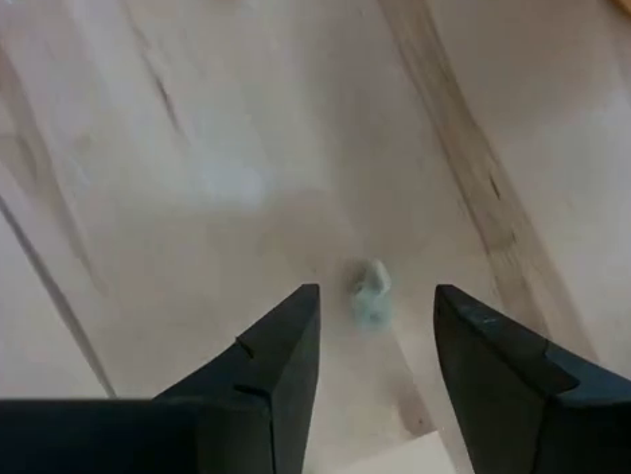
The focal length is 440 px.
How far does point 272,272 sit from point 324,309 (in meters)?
0.019

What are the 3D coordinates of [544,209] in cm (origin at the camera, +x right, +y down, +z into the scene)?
(6.7, -0.8, 12.4)

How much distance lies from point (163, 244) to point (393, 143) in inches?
2.81

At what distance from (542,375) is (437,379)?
0.074 meters

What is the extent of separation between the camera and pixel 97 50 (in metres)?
0.120

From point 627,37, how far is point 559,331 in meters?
0.087

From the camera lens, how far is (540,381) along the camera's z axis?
2.42 inches

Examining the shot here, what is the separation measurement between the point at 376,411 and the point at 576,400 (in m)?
0.087

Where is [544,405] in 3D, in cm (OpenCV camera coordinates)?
(3.2, 2.4, 5.9)

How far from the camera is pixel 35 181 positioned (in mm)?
126

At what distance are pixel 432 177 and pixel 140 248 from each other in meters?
0.086

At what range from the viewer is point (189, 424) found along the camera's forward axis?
0.035 meters

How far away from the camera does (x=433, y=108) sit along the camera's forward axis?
0.120 metres

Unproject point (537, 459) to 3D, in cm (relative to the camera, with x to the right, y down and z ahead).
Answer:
(3.3, 3.3, 6.2)

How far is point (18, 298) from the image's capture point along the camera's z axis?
132mm

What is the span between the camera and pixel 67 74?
121mm

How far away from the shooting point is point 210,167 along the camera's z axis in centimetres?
12.4

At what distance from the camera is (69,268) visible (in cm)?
13.0
